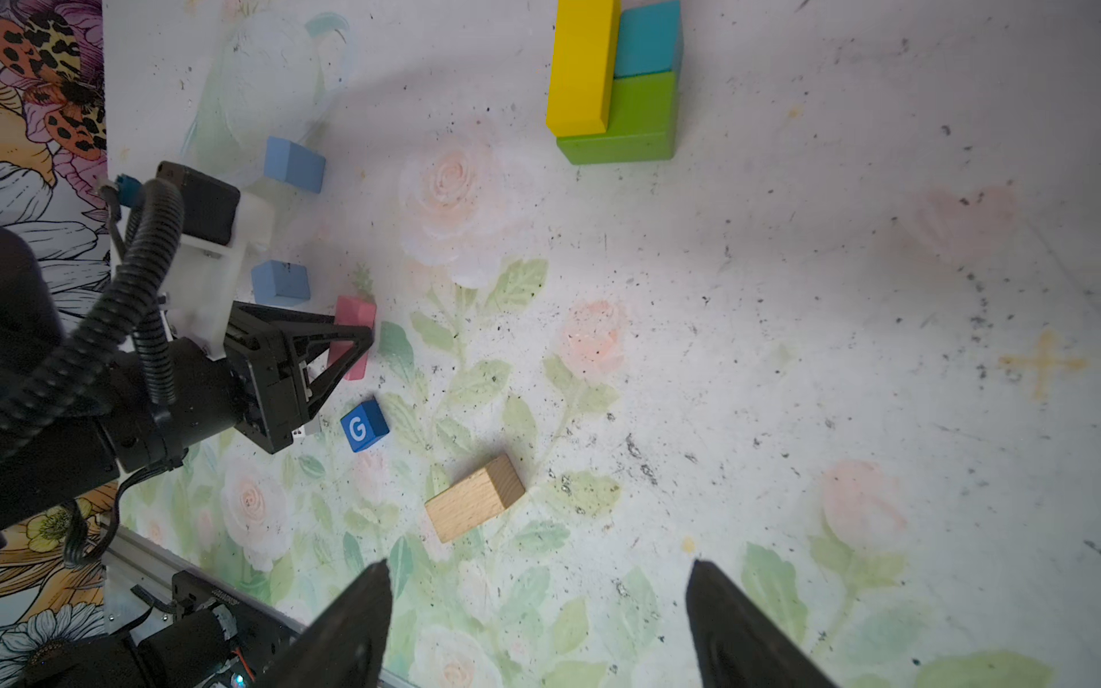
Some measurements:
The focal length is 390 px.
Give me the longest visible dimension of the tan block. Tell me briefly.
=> Probably 6.7 cm.
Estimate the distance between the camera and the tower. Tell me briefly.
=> 19.9 cm from the camera.
